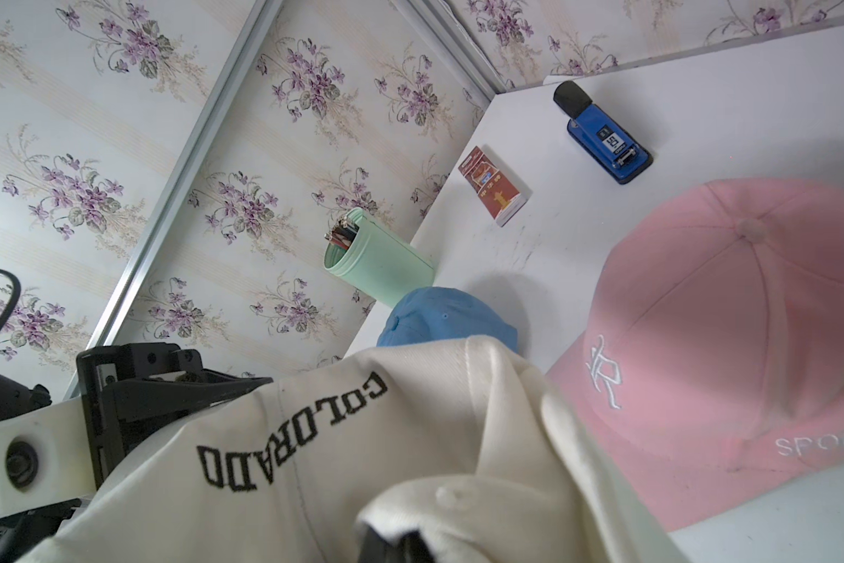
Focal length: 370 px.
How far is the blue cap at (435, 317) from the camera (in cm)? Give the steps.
True size ≈ 13.0 cm
Edges: (390, 316), (503, 320)
Apparent size = sqrt((503 - 390)^2 + (320 - 316)^2) = 113 px
Distance from the camera = focal length * true size / apparent size = 370 * 13.0 / 113 = 42.6 cm
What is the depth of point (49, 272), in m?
0.582
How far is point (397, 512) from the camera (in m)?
0.079
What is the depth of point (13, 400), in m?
0.229
